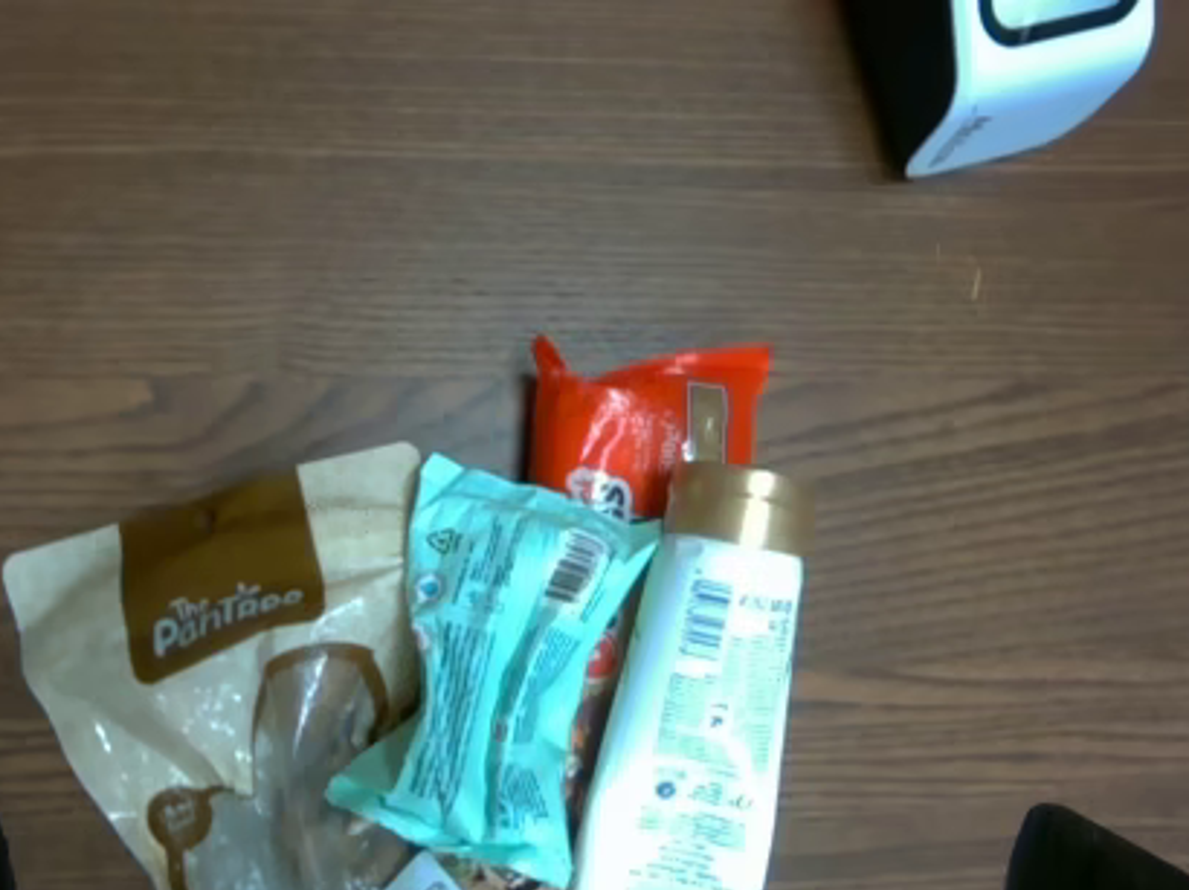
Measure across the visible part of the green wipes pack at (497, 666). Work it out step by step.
True size ≈ 12.4 cm
Endpoints: (444, 850), (549, 491)
Size in pixels = √((549 − 444)² + (850 − 491)²) = 374 px
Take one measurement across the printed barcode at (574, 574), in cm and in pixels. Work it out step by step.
True size ≈ 2.4 cm
Endpoints: (564, 602), (590, 534)
Size in pixels = √((590 − 564)² + (602 − 534)²) = 73 px
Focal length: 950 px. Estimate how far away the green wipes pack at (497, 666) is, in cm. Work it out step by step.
Distance = focal length × true size ÷ size in pixels = 950 × 12.4 ÷ 374 = 31.5 cm
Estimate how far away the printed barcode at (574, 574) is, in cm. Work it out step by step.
Distance = focal length × true size ÷ size in pixels = 950 × 2.4 ÷ 73 = 31.2 cm
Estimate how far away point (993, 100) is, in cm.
35.5
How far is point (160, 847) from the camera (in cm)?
32.3
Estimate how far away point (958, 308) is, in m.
0.406
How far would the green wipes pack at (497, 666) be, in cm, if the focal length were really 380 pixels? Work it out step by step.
Distance = focal length × true size ÷ size in pixels = 380 × 12.4 ÷ 374 = 12.6 cm
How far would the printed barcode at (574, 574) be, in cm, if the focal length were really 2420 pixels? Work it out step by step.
Distance = focal length × true size ÷ size in pixels = 2420 × 2.4 ÷ 73 = 79.6 cm
